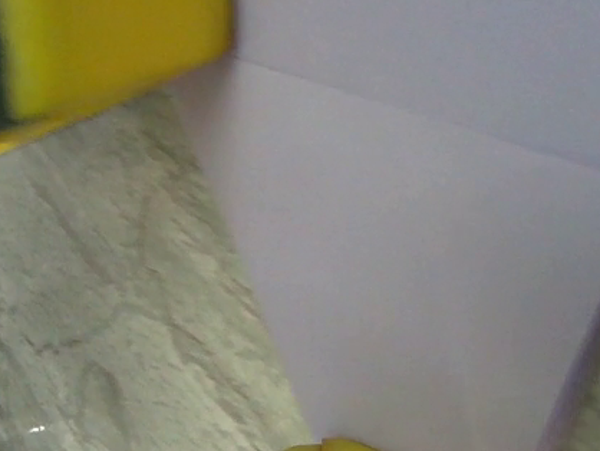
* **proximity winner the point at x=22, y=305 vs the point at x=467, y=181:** The point at x=467, y=181
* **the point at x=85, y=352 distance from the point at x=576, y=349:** 5.5 inches
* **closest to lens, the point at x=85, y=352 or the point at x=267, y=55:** The point at x=267, y=55
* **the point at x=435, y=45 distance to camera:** 3.0 inches
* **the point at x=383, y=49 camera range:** 3.2 inches
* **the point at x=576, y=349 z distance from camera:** 2.7 inches
